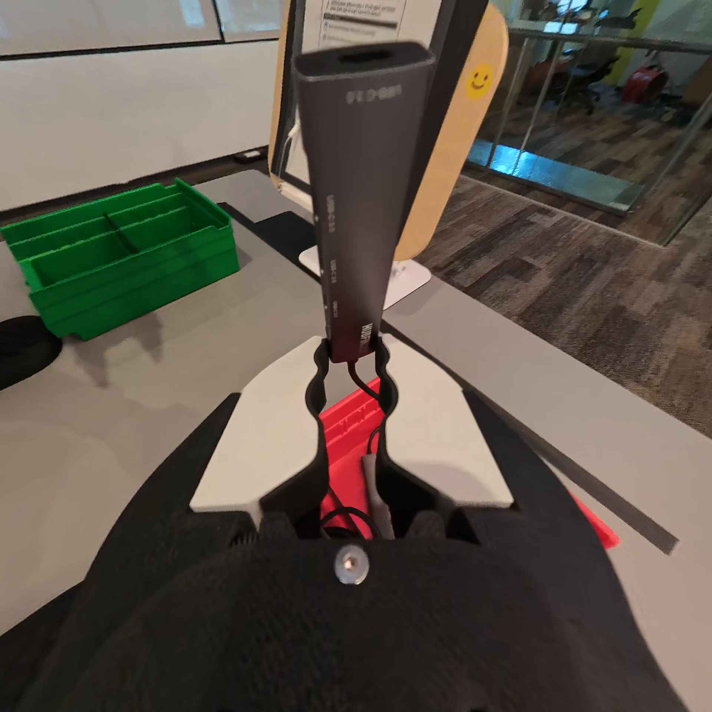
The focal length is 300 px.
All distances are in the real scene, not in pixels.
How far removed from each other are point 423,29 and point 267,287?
38.5cm

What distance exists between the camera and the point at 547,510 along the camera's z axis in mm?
62

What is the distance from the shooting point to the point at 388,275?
9.1 centimetres

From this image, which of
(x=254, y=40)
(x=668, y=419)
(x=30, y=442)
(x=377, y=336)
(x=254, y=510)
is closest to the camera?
(x=254, y=510)

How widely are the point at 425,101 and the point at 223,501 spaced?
86mm

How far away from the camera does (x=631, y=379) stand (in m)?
1.296

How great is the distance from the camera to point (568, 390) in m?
0.412

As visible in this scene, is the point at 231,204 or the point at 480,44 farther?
the point at 231,204

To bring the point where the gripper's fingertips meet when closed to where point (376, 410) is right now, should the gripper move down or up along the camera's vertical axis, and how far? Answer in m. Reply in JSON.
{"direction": "down", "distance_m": 0.067}

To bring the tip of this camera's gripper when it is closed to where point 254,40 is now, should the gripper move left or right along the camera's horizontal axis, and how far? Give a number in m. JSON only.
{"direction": "left", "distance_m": 0.839}

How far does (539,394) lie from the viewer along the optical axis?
0.407 meters

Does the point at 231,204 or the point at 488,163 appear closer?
the point at 231,204

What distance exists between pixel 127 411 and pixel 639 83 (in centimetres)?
700.7

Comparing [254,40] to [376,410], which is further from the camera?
[254,40]

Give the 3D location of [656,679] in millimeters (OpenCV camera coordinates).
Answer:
(42, 45, 42)

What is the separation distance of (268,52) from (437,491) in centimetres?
367.3

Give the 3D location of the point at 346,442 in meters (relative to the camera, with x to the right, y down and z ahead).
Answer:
(-0.011, 0.096, 0.332)

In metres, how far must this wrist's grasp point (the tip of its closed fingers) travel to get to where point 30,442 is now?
0.454

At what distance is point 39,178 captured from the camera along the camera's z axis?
2.061m

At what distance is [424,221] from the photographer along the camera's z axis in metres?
0.345

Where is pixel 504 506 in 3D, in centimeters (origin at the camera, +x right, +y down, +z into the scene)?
(3.1, 3.2, 6.3)

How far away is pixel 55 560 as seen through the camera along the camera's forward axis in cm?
28.6

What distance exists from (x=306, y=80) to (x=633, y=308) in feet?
7.055

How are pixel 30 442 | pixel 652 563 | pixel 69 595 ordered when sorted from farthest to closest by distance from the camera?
1. pixel 30 442
2. pixel 652 563
3. pixel 69 595

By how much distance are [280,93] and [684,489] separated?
72.8 cm

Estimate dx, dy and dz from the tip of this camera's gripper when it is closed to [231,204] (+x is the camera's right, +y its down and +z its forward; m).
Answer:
(-0.303, -0.362, 0.583)

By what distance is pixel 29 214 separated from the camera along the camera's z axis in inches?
83.47
